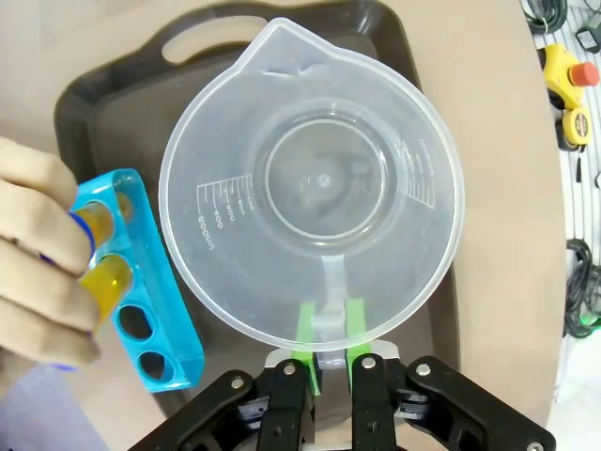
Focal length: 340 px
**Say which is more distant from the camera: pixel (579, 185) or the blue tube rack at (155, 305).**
Pixel (579, 185), it's more distant.

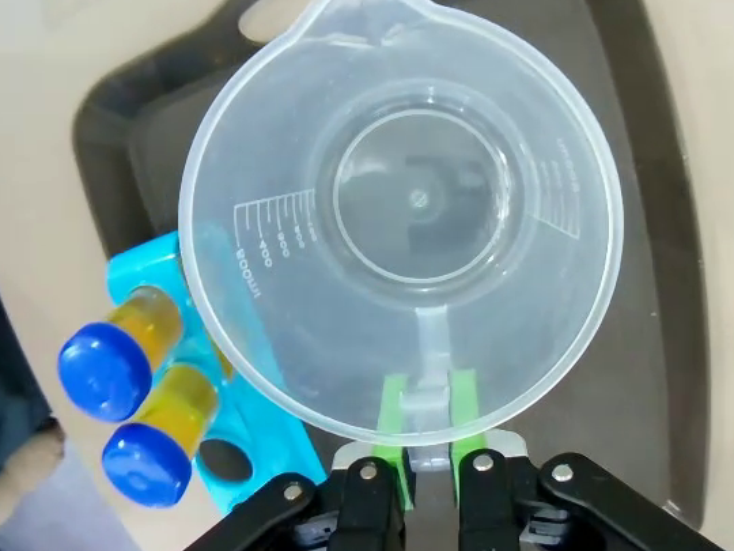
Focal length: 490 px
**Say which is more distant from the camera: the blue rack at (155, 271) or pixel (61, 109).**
Pixel (61, 109), it's more distant.

